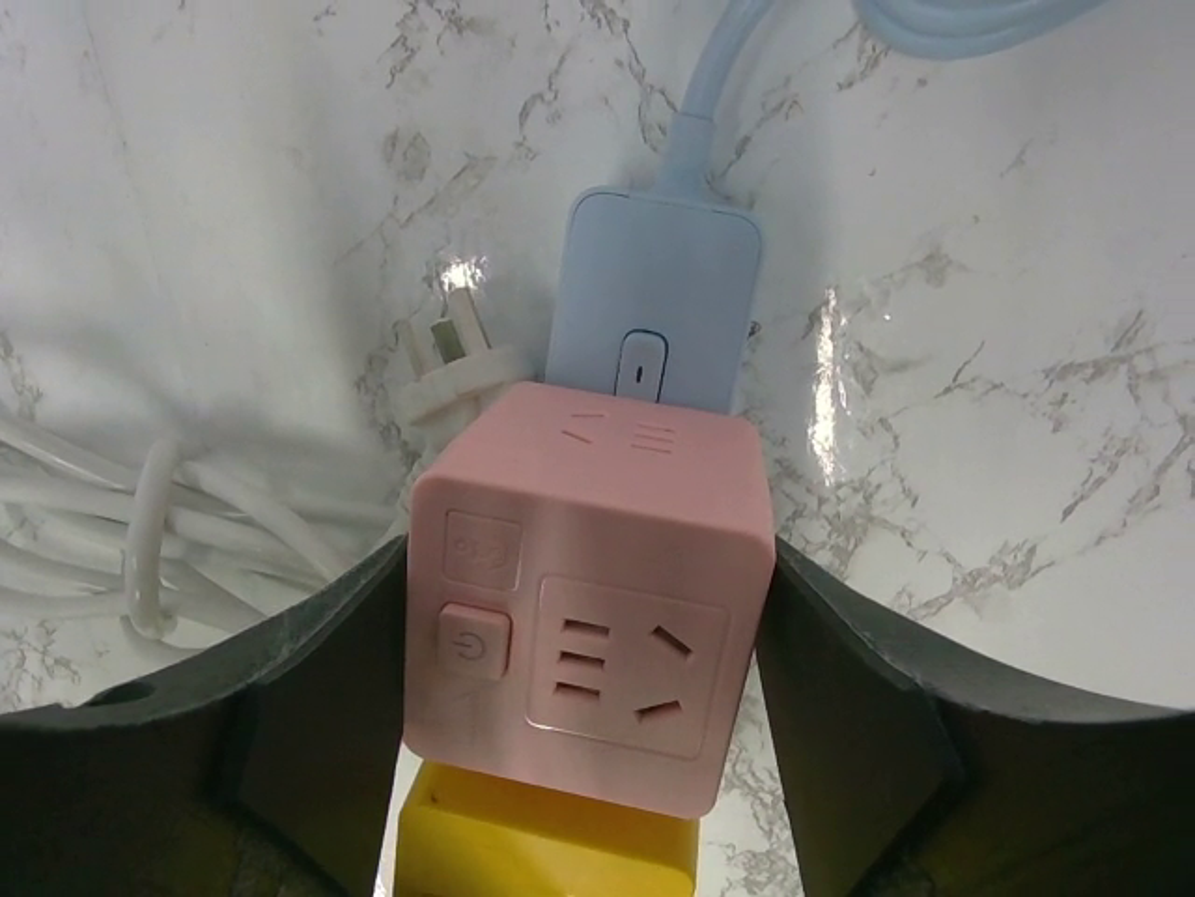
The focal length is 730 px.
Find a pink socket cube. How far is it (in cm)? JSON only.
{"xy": [590, 561], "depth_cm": 11.8}
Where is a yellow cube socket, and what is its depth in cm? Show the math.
Location: (478, 836)
Edge pixels: (398, 829), (697, 829)
Size in pixels = 697 − 398 = 299 px
Real size ≈ 5.8 cm
Distance = focal length × real size ÷ size in pixels = 730 × 5.8 ÷ 299 = 14.2 cm
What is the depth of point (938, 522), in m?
0.194
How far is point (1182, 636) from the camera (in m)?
0.193
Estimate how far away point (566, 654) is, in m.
0.124
